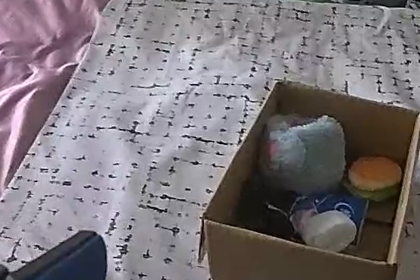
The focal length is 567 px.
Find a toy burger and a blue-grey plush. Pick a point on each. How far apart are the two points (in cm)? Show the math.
Toy burger: pixel (375, 177), depth: about 53.2 cm
Blue-grey plush: pixel (307, 154), depth: about 49.5 cm
Difference in the image plane: about 7.1 cm
Depth difference = 53.2 - 49.5 = 3.7 cm
Distance = sqrt(difference in the image plane^2 + depth difference^2) = sqrt(7.1^2 + 3.7^2) = 8.0 cm
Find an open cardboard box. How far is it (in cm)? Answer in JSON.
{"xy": [301, 274], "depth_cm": 41.1}
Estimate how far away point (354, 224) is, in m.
0.468
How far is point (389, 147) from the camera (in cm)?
55.5
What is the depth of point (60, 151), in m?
0.585
